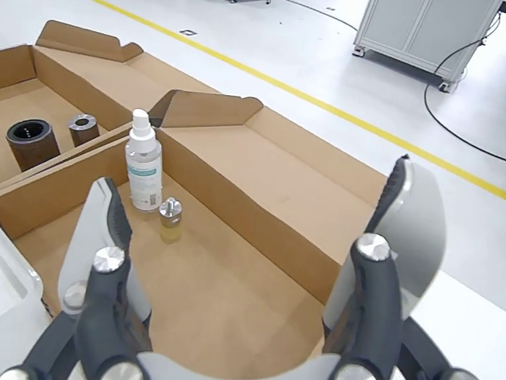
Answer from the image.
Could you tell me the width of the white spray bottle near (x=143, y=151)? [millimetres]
38
